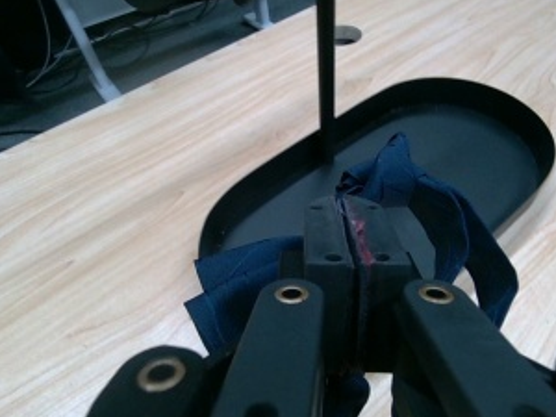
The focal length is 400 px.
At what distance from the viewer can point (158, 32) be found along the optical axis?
6.228ft

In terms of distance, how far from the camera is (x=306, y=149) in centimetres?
33.0

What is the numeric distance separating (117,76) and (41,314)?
5.261 feet

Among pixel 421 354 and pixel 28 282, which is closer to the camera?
pixel 421 354

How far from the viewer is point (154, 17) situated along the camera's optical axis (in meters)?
1.97

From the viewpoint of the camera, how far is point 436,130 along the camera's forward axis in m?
0.36

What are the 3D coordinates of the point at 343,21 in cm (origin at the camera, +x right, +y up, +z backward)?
(8.3, 23.7, -50.3)

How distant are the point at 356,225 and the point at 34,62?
2.02 metres

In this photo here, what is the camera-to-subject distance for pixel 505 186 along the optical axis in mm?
307

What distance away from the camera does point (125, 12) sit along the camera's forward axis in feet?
4.99

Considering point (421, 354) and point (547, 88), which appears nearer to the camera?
point (421, 354)

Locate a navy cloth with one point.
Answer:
[425, 202]

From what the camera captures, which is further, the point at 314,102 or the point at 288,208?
the point at 314,102

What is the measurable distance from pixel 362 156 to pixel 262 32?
255 millimetres

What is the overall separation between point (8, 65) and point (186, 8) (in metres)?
0.97

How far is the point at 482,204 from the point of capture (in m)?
0.30

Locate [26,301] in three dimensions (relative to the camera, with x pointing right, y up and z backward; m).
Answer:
(-0.178, -0.066, -0.294)

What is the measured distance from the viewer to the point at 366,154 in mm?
346
